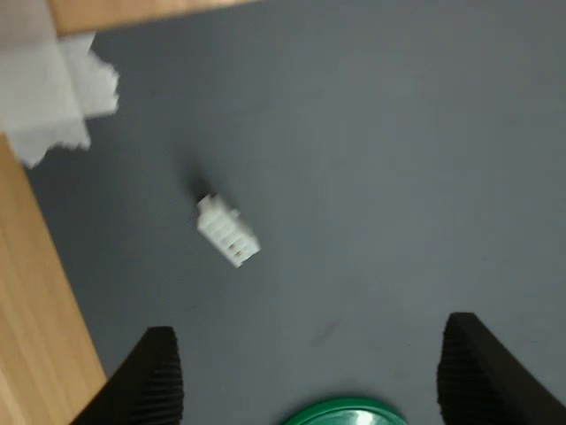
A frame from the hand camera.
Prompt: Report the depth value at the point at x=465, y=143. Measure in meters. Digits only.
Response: 0.24

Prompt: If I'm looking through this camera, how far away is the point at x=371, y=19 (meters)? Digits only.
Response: 0.22

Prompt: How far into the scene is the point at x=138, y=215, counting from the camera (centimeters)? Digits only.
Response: 23

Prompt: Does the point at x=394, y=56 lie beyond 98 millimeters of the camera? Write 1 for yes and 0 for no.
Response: 1

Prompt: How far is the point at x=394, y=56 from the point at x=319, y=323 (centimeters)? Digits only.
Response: 13

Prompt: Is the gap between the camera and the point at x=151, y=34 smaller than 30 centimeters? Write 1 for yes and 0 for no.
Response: 1

